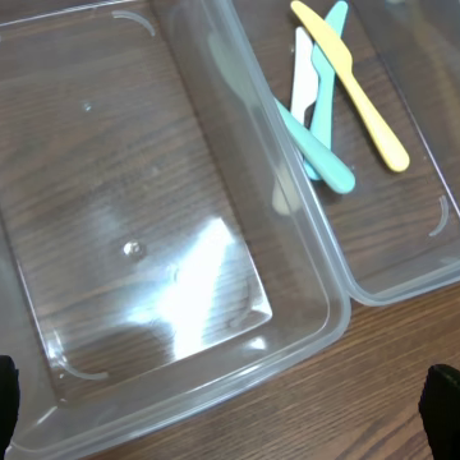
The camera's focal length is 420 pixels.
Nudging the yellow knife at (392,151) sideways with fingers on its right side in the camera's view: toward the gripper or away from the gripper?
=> Toward the gripper
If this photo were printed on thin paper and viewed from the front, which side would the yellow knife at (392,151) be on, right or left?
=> Right
